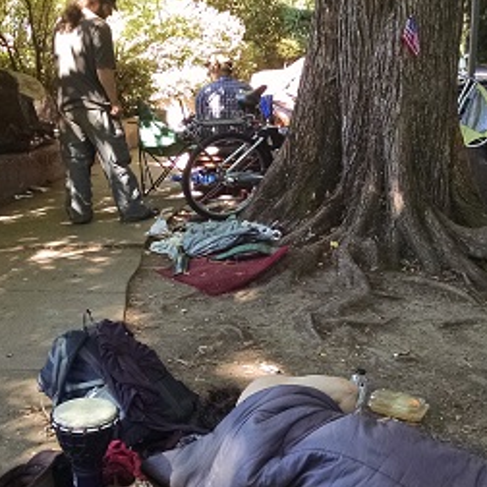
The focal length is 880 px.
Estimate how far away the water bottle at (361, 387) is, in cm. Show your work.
Edges: (357, 367), (363, 411)
Physical size ≈ 18.6 cm
Apparent size = √((363 − 357)² + (411 − 367)²) = 44 px
Depth = focal length × physical size / apparent size = 880 × 18.6 / 44 = 372.0 cm
